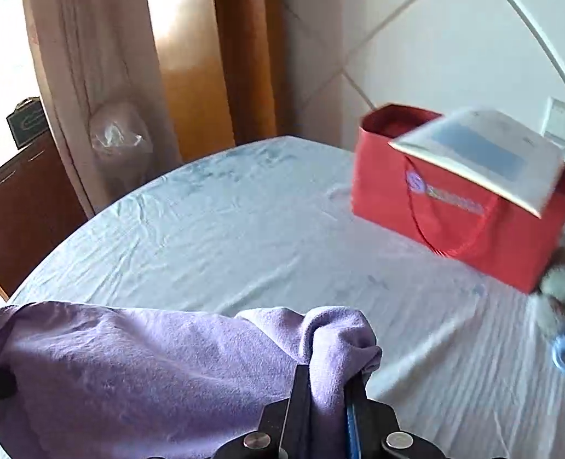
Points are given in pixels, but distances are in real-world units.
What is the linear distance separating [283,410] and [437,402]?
0.800ft

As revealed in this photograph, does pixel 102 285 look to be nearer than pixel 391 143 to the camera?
No

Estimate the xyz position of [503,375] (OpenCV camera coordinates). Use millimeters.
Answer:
(222, 140, 261)

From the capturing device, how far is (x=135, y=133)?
3.933 feet

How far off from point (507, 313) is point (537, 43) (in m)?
0.51

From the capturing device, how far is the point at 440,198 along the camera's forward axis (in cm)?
35.3

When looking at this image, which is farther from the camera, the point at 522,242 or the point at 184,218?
the point at 184,218

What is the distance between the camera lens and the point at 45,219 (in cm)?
127.6

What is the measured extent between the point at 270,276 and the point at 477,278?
0.26 meters

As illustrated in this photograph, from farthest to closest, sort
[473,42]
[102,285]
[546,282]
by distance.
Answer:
1. [473,42]
2. [102,285]
3. [546,282]

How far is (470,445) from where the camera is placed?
216 mm

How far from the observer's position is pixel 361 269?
40.1cm

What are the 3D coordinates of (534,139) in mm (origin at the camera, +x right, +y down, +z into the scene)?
(311, -131, 332)

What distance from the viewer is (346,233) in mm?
456

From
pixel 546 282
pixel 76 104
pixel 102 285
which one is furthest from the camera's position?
pixel 76 104

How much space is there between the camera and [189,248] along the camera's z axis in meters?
0.47

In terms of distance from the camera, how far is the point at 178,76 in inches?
34.68

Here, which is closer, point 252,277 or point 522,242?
point 522,242

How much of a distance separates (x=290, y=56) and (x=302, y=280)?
0.65m

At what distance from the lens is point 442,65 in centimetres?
58.5

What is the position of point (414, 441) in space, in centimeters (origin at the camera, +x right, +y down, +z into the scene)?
(3.1, 5.1, 6.6)

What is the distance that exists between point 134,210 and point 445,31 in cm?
68.5

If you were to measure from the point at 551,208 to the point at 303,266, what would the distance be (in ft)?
0.98
